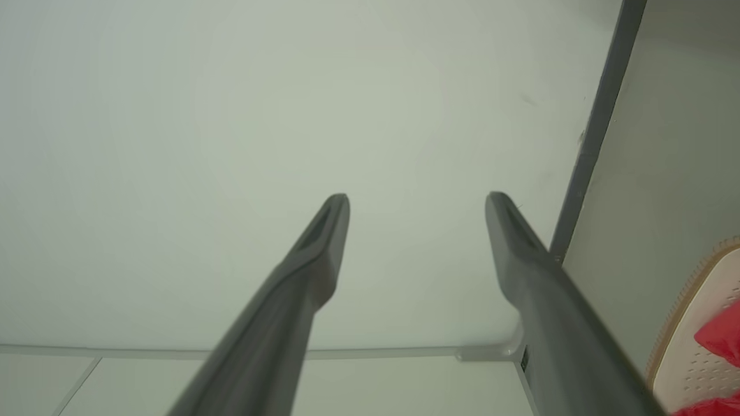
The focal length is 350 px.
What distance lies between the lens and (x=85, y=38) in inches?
24.49

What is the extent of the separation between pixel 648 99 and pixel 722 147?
0.17 m

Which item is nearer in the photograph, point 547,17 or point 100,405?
point 547,17

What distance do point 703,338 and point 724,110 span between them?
32.9cm

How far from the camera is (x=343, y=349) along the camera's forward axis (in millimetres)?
1011

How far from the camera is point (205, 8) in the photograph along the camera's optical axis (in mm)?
605

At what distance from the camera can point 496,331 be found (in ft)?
3.22

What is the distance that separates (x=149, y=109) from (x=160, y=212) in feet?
0.74

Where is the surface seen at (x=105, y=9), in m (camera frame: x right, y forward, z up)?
(-0.431, 0.602, 0.325)

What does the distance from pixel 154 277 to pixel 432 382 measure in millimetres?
783

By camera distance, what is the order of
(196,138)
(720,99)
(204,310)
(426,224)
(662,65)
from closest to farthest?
(720,99) → (662,65) → (196,138) → (426,224) → (204,310)

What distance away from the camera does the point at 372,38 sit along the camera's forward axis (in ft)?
2.07

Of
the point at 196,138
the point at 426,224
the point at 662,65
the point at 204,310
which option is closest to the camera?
the point at 662,65

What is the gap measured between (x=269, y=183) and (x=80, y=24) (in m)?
0.40

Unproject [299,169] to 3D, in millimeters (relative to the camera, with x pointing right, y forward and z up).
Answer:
(-145, 750, 81)

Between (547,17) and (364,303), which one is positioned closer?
(547,17)

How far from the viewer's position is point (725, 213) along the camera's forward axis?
438 millimetres

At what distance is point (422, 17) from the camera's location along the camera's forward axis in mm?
614

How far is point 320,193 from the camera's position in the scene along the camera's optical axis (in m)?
0.76

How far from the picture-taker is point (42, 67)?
64.4cm

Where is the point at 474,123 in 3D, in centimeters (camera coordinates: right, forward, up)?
(21.7, 70.4, 17.5)

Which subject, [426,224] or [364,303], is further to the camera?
[364,303]

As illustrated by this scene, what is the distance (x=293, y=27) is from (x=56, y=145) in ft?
1.71
